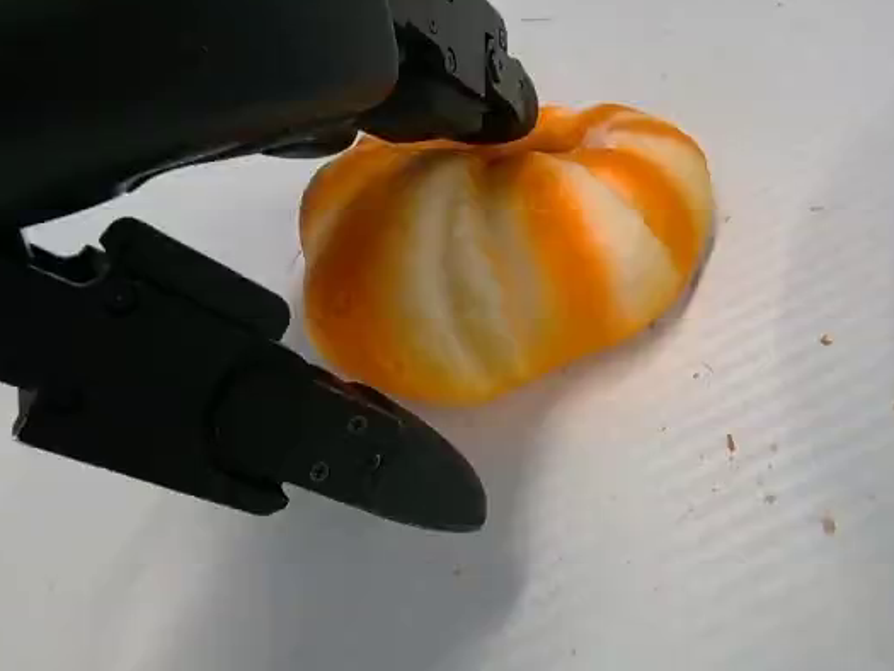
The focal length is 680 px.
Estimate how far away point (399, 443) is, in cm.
10.6
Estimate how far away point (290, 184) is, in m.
0.275
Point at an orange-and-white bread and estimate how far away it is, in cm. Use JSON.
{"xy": [472, 268], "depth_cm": 14.9}
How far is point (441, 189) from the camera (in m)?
0.153
